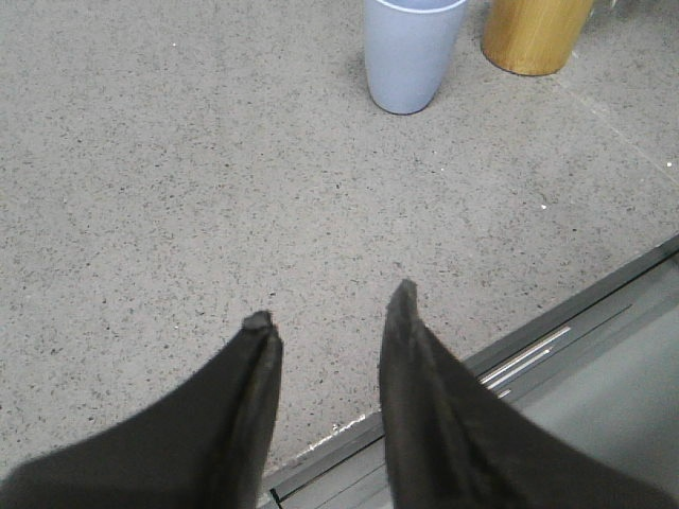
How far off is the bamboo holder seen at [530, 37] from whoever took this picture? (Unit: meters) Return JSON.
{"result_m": 0.446}
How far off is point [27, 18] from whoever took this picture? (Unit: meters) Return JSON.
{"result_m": 0.514}
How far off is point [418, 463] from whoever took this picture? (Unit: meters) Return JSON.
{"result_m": 0.090}
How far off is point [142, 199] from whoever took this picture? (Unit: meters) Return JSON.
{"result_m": 0.392}
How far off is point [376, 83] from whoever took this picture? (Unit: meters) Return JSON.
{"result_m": 0.428}
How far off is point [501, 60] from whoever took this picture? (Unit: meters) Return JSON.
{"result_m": 0.477}
